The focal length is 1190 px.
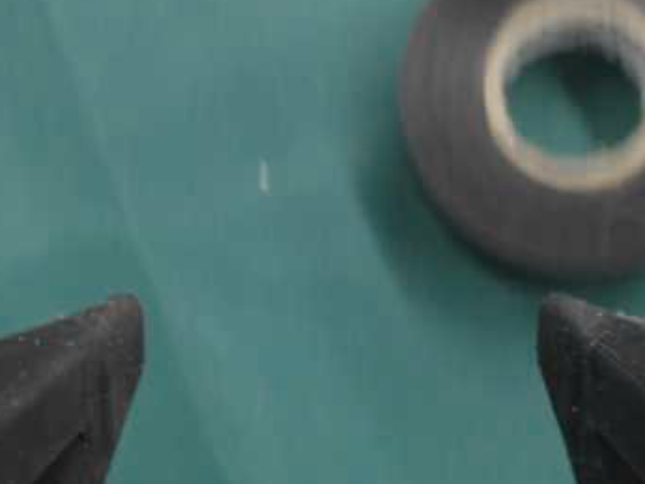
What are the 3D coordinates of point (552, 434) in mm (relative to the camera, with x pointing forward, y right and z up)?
(239, 46, -39)

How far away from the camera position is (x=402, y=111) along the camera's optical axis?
237mm

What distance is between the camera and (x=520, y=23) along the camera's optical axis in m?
0.237

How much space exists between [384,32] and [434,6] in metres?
0.022

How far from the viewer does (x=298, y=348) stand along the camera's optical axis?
0.814 ft

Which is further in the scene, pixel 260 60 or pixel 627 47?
pixel 260 60

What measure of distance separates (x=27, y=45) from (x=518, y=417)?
0.135 meters

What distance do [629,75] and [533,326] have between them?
0.056 m

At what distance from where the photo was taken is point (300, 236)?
0.253 metres

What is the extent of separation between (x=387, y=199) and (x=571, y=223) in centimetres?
4.1

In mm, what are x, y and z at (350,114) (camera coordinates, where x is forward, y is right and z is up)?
(257, 6, 27)

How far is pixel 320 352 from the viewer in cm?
24.7

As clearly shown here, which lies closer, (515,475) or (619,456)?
(619,456)

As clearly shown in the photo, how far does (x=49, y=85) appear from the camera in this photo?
0.870 feet

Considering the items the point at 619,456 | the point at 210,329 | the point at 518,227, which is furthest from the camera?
the point at 210,329

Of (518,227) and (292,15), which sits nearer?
(518,227)

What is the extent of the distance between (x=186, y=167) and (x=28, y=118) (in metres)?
0.038

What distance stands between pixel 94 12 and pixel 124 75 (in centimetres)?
1.7

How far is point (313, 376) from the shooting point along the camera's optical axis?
0.809 feet

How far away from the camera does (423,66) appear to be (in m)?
0.238

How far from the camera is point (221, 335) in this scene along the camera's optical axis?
0.821 ft

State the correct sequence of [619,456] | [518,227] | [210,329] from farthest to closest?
[210,329]
[518,227]
[619,456]

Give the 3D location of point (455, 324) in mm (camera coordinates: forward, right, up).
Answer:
(246, 27, -17)
